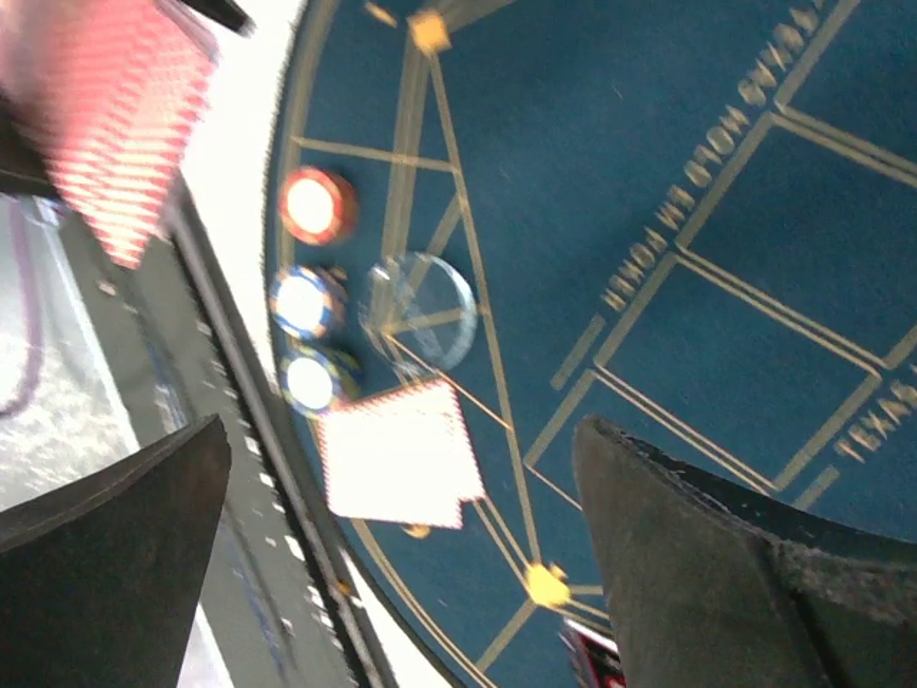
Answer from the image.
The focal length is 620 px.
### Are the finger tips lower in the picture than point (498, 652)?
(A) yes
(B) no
B

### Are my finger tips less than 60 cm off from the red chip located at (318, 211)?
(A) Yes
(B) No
A

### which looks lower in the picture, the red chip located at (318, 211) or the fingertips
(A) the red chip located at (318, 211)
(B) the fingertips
B

